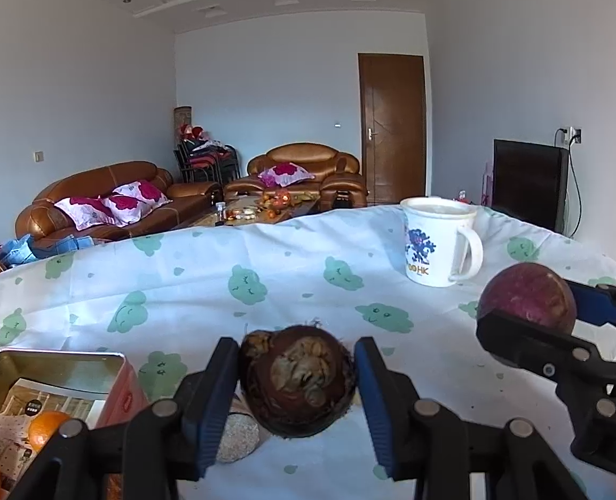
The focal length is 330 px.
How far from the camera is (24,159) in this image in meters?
1.833

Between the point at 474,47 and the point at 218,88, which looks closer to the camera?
the point at 474,47

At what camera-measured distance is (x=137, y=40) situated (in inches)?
120.19

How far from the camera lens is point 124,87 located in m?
2.988

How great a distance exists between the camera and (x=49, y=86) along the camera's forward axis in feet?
6.406

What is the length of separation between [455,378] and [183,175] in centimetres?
425.9

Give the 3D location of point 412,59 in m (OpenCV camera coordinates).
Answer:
(1.414, -2.551, 3.667)

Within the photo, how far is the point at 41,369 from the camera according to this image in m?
0.191

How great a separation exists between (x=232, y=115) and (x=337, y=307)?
14.337 feet

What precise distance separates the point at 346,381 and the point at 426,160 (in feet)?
14.715

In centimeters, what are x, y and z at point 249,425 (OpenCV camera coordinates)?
(-3.4, 10.3, 16.9)

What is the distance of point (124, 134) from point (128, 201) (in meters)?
1.300

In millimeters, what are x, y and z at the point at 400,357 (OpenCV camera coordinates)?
(78, 90, 257)

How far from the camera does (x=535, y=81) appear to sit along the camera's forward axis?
57.12 inches

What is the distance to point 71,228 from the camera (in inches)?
74.36

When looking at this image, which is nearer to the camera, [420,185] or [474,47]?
[474,47]

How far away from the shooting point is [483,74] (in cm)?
218.6

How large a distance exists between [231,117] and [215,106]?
0.949ft

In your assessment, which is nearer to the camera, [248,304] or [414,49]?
[248,304]

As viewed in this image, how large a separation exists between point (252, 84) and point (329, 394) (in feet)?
14.975

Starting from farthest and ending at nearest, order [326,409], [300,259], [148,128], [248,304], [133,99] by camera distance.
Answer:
[148,128] > [133,99] > [300,259] > [248,304] > [326,409]

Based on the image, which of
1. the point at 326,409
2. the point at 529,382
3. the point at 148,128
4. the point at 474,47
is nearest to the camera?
the point at 326,409

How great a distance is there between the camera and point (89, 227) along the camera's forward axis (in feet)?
6.174
